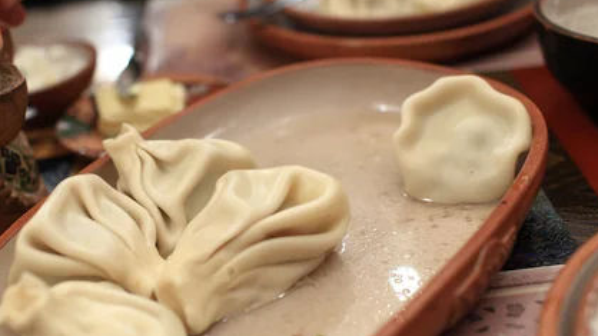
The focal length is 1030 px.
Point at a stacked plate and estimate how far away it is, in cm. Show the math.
Position in the image: (401, 32)
Edges: (249, 23), (532, 3)
Apparent size = √((532 − 249)² + (23 − 3)²) = 284 px
True size ≈ 20.7 cm
Distance = focal length × true size ÷ apparent size = 1030 × 20.7 ÷ 284 = 75.1 cm
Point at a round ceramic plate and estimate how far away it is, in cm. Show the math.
Position in the image: (402, 45)
Edges: (256, 36), (531, 25)
Apparent size = √((531 − 256)² + (36 − 25)²) = 275 px
True size ≈ 19.6 cm
Distance = focal length × true size ÷ apparent size = 1030 × 19.6 ÷ 275 = 73.4 cm
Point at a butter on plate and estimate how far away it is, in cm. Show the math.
Position in the image: (138, 106)
Edges: (97, 116), (185, 93)
Apparent size = √((185 − 97)² + (116 − 93)²) = 91 px
True size ≈ 6.0 cm
Distance = focal length × true size ÷ apparent size = 1030 × 6.0 ÷ 91 = 67.9 cm
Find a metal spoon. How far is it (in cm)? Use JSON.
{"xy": [271, 5], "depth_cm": 81.5}
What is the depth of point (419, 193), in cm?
56.1
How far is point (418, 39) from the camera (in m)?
0.722
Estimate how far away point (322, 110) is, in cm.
64.3
